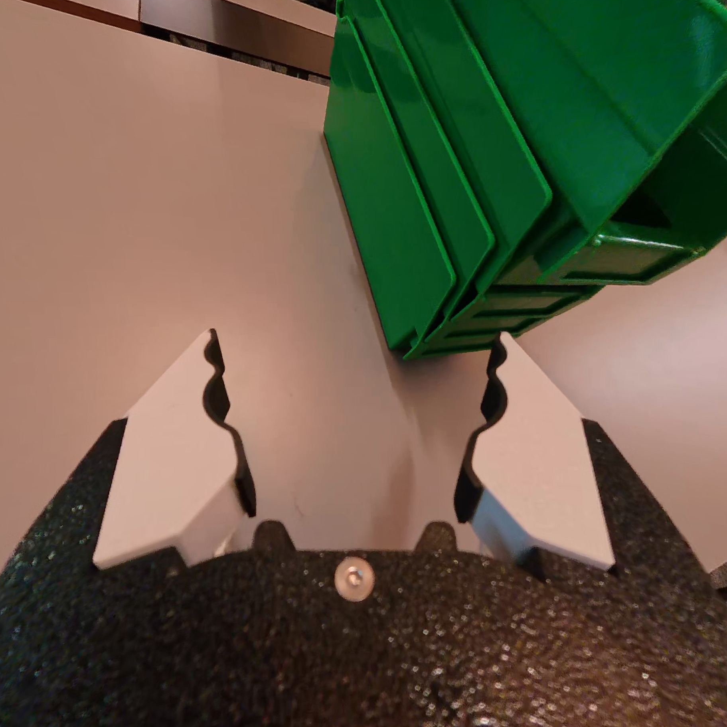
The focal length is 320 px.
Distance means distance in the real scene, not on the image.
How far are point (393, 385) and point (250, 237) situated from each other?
0.166 meters

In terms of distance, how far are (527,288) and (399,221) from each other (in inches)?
3.67

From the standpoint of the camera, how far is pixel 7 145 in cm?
21.4

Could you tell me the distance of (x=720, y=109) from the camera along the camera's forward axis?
14.5cm

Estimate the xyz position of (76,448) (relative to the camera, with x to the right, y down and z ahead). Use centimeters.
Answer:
(-15.2, 4.5, 16.8)

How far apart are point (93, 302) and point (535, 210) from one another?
0.811 ft

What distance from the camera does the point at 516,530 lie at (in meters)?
0.062

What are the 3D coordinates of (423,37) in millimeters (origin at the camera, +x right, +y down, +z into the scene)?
(33, -180, 175)

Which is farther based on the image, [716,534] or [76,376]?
[716,534]

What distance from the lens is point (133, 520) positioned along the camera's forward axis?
2.41 inches

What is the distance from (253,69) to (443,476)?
45.2 centimetres

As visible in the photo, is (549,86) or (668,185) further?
(668,185)

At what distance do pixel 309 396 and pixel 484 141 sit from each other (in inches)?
6.84

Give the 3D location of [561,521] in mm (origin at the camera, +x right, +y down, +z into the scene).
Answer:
(38, 30, 63)

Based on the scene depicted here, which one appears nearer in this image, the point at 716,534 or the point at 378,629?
the point at 378,629

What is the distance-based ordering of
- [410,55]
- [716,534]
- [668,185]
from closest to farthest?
[668,185]
[410,55]
[716,534]

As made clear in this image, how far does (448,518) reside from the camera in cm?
22.7

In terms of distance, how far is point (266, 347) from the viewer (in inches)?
8.95

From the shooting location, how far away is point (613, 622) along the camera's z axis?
0.165ft

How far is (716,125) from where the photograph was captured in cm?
14.7

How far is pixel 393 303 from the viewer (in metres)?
0.239

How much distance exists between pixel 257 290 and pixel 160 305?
0.213 feet

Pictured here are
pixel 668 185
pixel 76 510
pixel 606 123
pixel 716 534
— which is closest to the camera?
pixel 76 510
